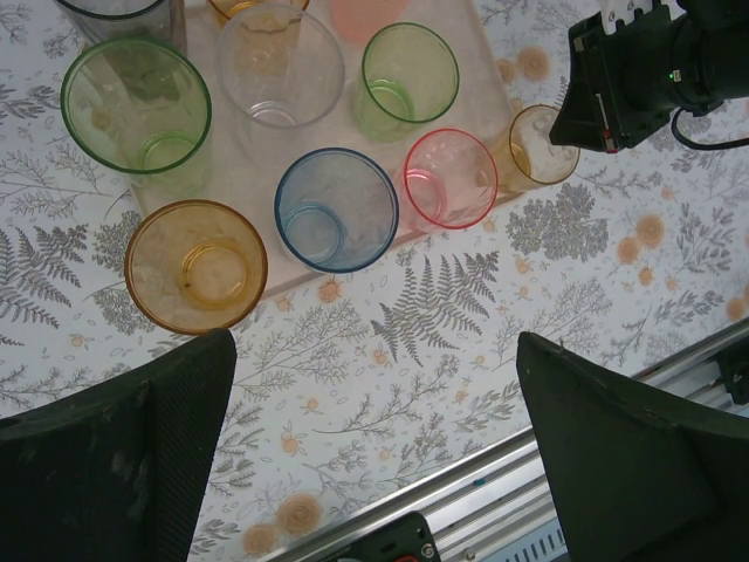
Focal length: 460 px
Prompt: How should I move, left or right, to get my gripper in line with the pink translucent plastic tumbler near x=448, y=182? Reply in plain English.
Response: Right, judging by the image.

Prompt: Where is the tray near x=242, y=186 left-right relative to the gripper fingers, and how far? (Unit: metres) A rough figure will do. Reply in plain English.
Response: Approximately 0.12 m to the left.

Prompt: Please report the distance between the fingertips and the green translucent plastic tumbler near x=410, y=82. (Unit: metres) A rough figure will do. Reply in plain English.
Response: Close to 0.37 m.

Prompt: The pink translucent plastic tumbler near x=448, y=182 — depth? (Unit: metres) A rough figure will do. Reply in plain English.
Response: The pink translucent plastic tumbler near x=448, y=182 sits about 0.46 m away.

